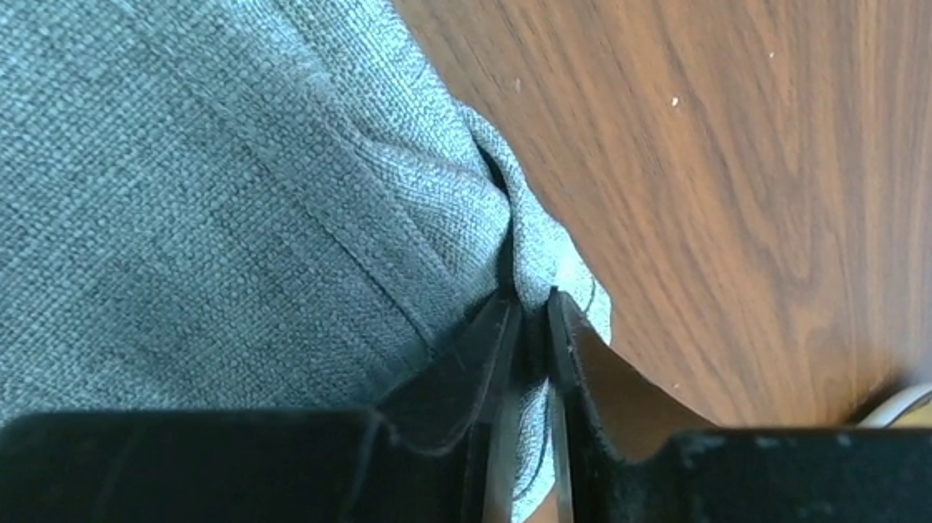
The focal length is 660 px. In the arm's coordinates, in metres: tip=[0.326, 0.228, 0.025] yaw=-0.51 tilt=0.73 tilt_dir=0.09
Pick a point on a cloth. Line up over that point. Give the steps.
Cloth: at (251, 210)
Spot straight below the gripper: (530, 303)
Error right in the image: about -0.055 m
Error up in the image: about 0.044 m
Image right, in the arm's axes = (cos(yaw), sin(yaw)) = (cos(-0.51), sin(-0.51)) = (0.873, -0.488)
Image up, in the arm's axes = (-sin(yaw), cos(yaw)) = (0.488, 0.873)
Move = error right * image right + error up * image up = -0.055 * (0.873, -0.488) + 0.044 * (0.488, 0.873) = (-0.027, 0.065) m
Goal = tip + move = (0.326, 0.228) + (-0.027, 0.065) = (0.299, 0.293) m
Distance to move = sqrt((-0.027)^2 + 0.065^2) = 0.070 m
Already lined up (within 0.02 m)? 0.070 >= 0.02, so no
